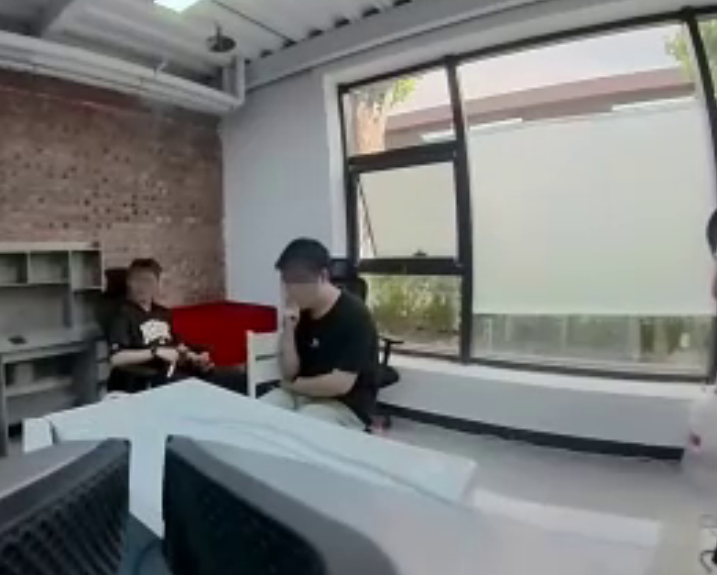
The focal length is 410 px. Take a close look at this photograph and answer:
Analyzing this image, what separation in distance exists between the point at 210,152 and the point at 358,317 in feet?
8.80

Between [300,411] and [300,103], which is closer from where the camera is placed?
[300,411]

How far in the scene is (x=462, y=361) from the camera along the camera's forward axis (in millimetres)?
3392

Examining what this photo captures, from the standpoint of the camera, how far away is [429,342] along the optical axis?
3566 millimetres

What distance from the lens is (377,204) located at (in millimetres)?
3639

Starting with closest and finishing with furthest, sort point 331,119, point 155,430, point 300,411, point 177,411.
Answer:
1. point 155,430
2. point 177,411
3. point 300,411
4. point 331,119

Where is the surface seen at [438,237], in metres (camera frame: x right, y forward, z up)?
(0.621, 3.452, 0.371)

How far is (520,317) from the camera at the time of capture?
10.653 ft

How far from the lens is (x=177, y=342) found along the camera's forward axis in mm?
2437

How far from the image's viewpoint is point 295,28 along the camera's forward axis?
9.912ft

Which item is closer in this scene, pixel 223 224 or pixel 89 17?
pixel 89 17

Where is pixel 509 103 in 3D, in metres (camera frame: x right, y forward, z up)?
(1.173, 3.082, 1.268)

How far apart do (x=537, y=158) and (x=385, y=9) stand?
59.57 inches

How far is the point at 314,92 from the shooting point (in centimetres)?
342.9

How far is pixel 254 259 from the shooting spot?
151.10 inches

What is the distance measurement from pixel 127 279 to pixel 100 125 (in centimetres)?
135.9

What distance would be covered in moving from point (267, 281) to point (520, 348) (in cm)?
211.0

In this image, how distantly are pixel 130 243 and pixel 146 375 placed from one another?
138.4 centimetres

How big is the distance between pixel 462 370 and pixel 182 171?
109.73 inches

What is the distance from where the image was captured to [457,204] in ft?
10.88

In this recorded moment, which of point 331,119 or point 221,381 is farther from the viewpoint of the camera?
point 331,119

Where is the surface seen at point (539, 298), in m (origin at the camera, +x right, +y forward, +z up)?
(1.285, 3.173, -0.091)

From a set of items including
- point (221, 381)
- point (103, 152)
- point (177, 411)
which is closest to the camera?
point (177, 411)
